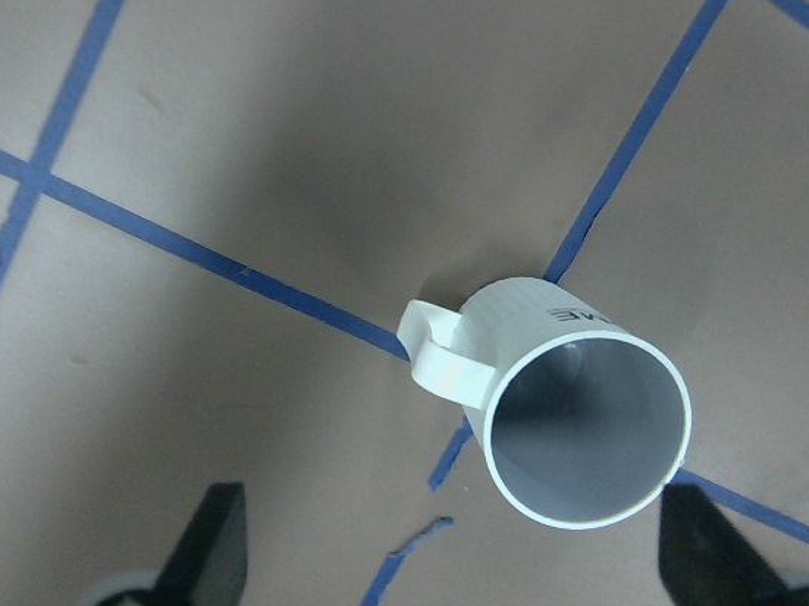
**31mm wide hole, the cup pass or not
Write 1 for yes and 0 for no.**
0

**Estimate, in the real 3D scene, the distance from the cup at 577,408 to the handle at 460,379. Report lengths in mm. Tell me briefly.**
It comes to 96mm.

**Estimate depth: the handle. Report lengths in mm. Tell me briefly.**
Around 264mm.

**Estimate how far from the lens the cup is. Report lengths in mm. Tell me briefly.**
Somewhere near 330mm.

